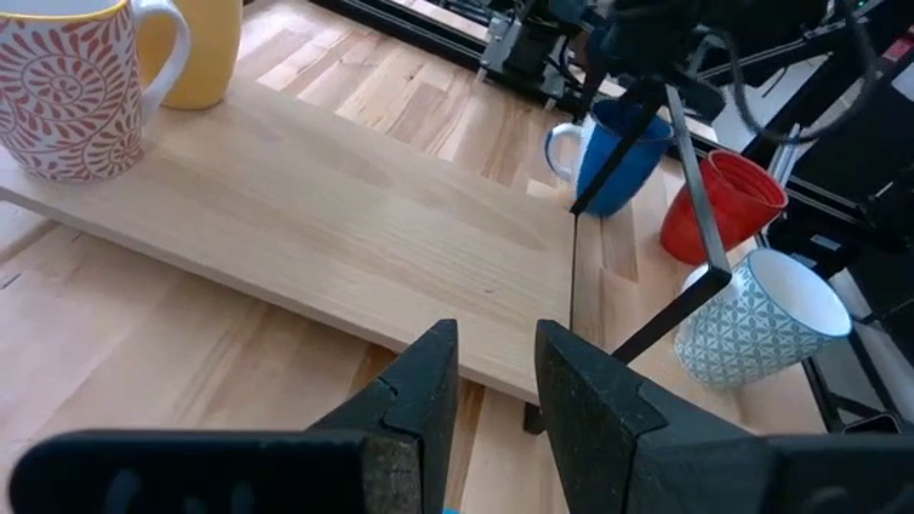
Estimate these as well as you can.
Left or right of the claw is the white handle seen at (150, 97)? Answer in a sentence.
In this image, the white handle seen at (150, 97) sits on the gripper's left.
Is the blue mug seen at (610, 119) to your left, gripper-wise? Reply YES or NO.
NO
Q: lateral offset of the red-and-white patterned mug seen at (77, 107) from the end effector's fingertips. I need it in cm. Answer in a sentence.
Relative to the jaws, the side-to-side position of the red-and-white patterned mug seen at (77, 107) is 21.1 cm left.
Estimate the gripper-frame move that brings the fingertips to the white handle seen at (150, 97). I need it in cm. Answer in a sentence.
The gripper should go 20.9 cm left, 5.4 cm up and 21.4 cm forward.
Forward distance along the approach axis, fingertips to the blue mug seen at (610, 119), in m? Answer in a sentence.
In the pointing direction, the distance still to close between the jaws and the blue mug seen at (610, 119) is 0.382 m.
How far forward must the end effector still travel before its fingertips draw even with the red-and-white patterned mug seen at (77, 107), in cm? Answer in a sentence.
Counting only the direction the gripper points, the red-and-white patterned mug seen at (77, 107) is ahead of the jaw tips by 15.5 cm.
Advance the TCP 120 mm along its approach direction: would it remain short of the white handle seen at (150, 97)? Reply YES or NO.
YES
